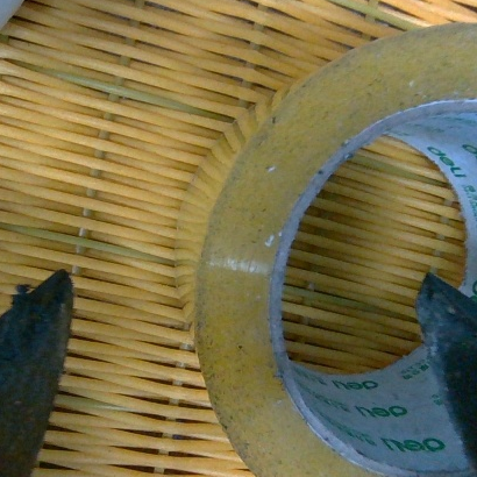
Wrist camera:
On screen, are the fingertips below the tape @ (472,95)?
Yes.
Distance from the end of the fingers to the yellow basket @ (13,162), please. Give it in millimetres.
73 millimetres.
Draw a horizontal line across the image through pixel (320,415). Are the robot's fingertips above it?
Yes.
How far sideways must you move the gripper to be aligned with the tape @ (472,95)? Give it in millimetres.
45 millimetres right.
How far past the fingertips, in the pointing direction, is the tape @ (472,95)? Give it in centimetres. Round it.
1 centimetre.
